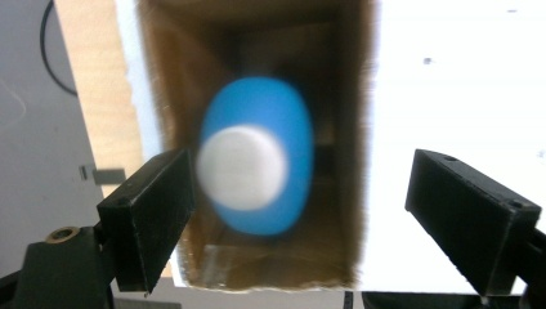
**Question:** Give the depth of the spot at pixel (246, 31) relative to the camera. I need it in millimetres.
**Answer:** 253 mm

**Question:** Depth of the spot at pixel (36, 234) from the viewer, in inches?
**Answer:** 49.0 in

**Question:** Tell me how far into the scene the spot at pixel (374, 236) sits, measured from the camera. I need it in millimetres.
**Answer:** 310 mm

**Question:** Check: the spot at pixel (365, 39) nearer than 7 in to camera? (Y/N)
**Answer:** Y

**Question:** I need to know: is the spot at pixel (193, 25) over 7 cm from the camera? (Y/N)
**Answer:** Y

